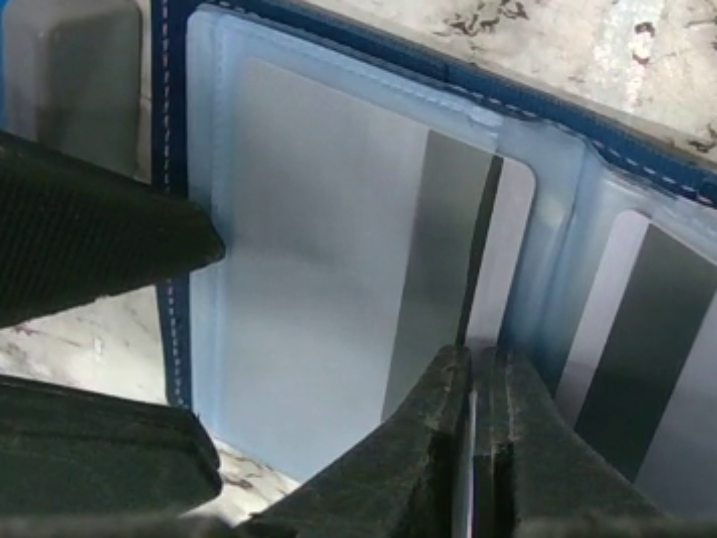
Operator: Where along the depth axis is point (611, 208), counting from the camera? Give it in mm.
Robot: around 120 mm
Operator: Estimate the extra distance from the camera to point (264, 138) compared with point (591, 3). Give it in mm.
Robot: around 37 mm
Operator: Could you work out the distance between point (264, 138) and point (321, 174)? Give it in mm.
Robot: around 12 mm
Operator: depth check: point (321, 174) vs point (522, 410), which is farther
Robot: point (321, 174)
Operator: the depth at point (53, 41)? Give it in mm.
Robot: around 163 mm
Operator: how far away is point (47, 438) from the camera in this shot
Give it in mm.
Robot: around 115 mm
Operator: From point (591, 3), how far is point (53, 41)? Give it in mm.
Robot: around 96 mm
